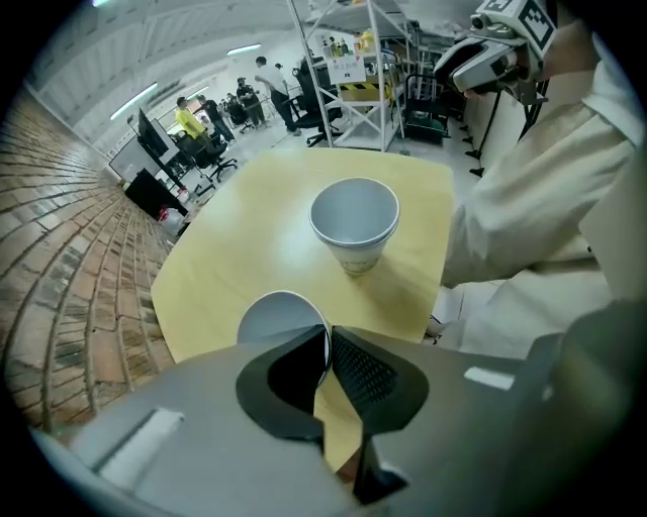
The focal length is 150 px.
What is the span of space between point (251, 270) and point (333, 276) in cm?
13.7

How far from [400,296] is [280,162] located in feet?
1.446

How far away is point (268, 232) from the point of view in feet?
0.867

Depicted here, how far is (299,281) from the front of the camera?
0.206 meters

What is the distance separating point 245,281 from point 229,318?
6.4 centimetres

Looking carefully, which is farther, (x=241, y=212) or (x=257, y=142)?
(x=257, y=142)

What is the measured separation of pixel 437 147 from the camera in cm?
142.2

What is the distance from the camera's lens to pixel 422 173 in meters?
0.254

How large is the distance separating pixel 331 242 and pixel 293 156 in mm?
394

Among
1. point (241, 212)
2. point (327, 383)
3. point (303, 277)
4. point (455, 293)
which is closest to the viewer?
point (327, 383)

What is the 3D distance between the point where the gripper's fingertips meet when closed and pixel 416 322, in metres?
0.104

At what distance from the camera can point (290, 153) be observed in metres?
0.401

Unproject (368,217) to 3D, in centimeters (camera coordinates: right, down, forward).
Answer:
(4.4, -3.7, 15.5)

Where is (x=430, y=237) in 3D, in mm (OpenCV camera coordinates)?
(146, -21, 190)

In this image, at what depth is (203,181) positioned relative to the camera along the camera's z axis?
2.407m

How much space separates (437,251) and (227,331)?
323 mm

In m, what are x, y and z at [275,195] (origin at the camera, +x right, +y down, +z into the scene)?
(-0.111, -0.126, 0.314)

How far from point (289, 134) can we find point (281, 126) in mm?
878

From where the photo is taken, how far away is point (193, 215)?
1.323 m

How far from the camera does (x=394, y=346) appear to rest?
0.231ft

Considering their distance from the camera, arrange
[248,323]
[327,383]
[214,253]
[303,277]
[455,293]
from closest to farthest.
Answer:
[248,323], [327,383], [303,277], [214,253], [455,293]

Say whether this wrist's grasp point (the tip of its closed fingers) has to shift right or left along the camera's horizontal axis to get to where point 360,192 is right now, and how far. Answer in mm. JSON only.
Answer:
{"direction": "right", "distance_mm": 26}

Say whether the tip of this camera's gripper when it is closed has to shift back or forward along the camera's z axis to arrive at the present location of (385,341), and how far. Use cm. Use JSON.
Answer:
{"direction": "back", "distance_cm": 3.3}

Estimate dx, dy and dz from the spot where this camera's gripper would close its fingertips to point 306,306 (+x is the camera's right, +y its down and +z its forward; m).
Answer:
(-0.023, -0.011, 0.005)

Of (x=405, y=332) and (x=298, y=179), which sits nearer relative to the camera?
(x=405, y=332)

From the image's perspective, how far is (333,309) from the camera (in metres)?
0.179

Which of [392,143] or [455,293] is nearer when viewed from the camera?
[455,293]
